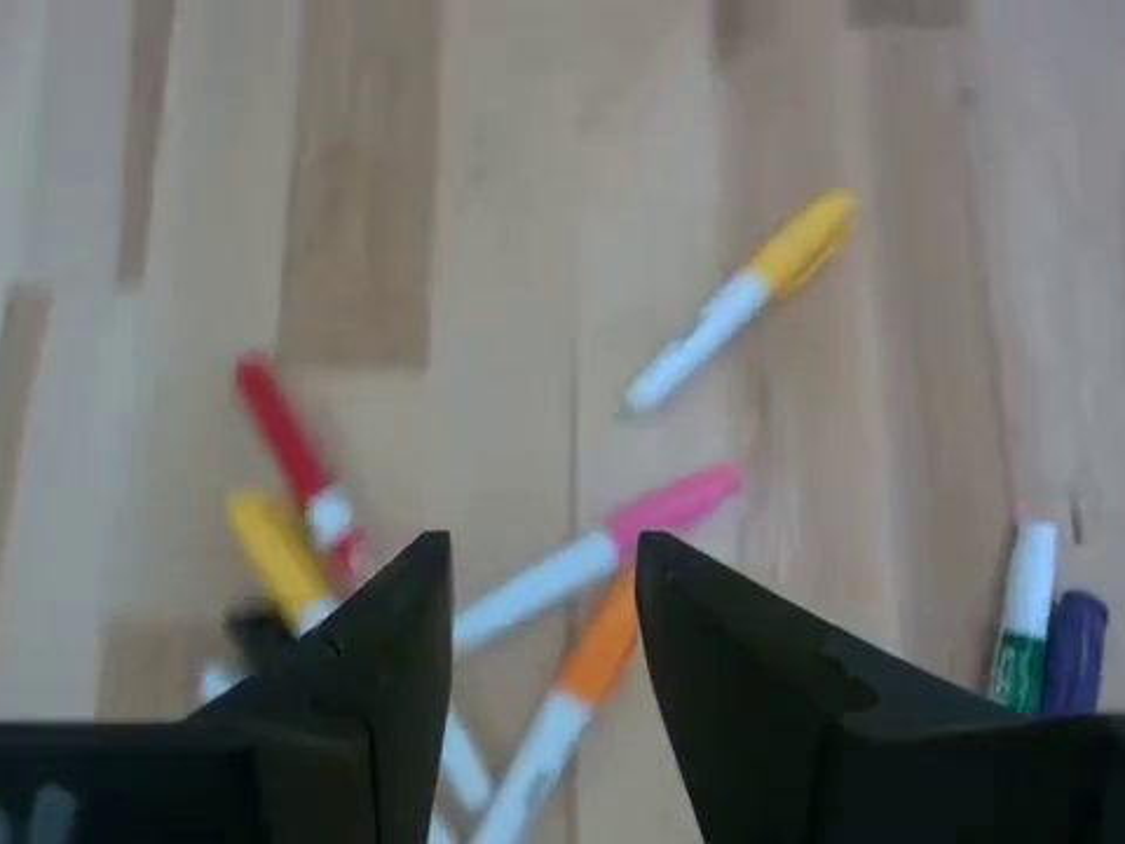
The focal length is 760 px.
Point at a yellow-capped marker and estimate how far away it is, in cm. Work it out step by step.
Location: (805, 244)
Edges: (624, 407), (853, 203)
Size in the image = √((853 - 624)² + (407 - 203)²) = 307 px
Actual size ≈ 9.1 cm
Depth = focal length · actual size / size in the image = 760 · 9.1 / 307 = 22.5 cm
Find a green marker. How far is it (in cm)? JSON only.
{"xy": [1034, 559], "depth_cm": 20.2}
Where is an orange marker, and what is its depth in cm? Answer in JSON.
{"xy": [596, 666], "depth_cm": 19.8}
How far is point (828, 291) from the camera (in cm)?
22.5
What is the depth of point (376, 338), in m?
0.23
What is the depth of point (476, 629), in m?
0.20
